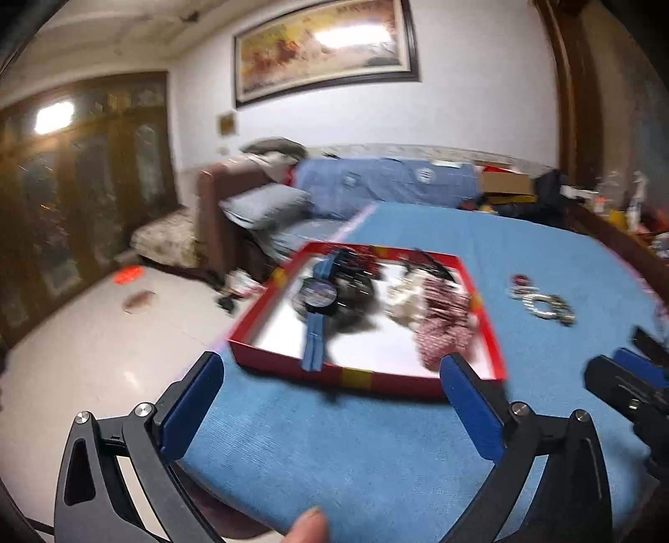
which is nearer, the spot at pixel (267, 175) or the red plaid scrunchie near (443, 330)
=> red plaid scrunchie near (443, 330)
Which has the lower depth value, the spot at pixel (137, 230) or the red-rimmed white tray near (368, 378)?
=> red-rimmed white tray near (368, 378)
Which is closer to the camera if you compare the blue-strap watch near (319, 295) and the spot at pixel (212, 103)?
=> blue-strap watch near (319, 295)
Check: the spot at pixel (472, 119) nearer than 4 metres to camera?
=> yes
